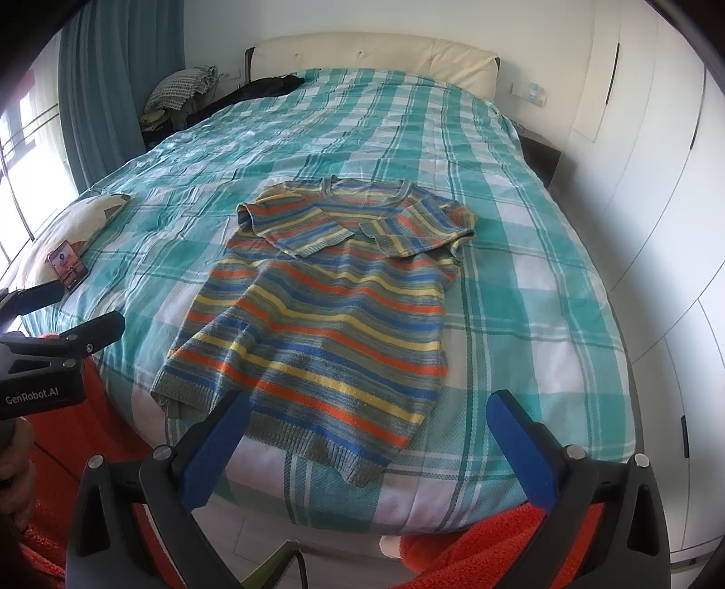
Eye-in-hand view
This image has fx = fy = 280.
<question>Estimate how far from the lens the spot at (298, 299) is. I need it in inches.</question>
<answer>13.3 in</answer>
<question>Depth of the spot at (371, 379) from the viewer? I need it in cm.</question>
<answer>26.4 cm</answer>
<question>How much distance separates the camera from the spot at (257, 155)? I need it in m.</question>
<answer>0.652 m</answer>
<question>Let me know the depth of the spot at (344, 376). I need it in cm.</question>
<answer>25.8 cm</answer>
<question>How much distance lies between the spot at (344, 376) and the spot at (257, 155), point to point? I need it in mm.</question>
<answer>698 mm</answer>
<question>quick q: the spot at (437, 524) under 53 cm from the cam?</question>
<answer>yep</answer>
